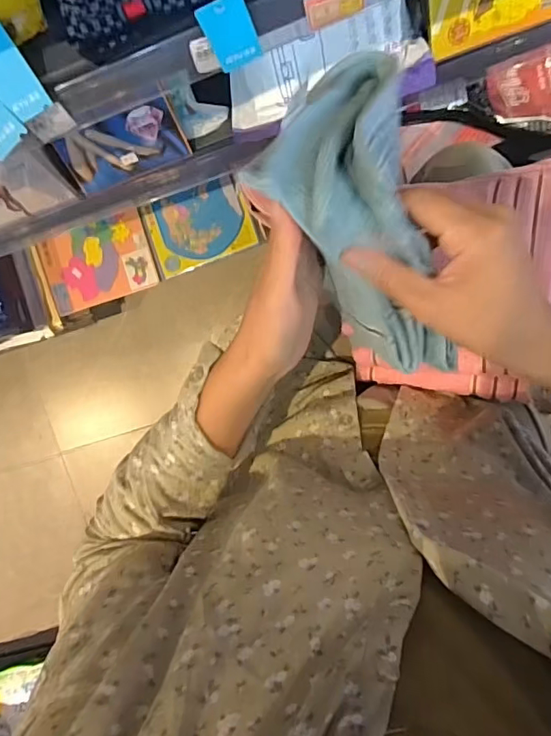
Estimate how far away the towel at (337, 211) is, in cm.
29.9
